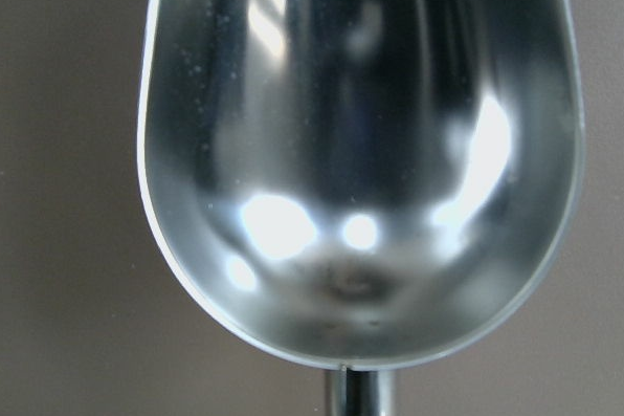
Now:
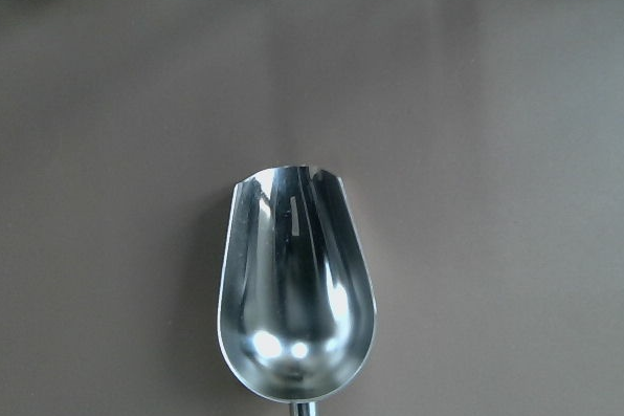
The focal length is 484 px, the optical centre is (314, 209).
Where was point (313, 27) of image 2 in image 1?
out of view
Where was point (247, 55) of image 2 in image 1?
out of view
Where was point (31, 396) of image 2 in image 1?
out of view
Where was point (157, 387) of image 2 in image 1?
[6, 294]
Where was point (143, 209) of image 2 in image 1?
out of view
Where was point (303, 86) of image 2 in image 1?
out of view
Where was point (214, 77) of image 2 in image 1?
out of view
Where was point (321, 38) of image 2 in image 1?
out of view
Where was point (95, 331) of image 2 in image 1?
out of view
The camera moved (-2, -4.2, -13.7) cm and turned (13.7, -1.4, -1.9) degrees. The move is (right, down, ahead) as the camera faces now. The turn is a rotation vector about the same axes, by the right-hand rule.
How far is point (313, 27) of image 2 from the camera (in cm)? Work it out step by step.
Same point in image 1: out of view, so can't triangulate
Depth by eye: about 31.7 cm
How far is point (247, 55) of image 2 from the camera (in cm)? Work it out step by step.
Same point in image 1: out of view, so can't triangulate
Depth by eye: about 32.0 cm
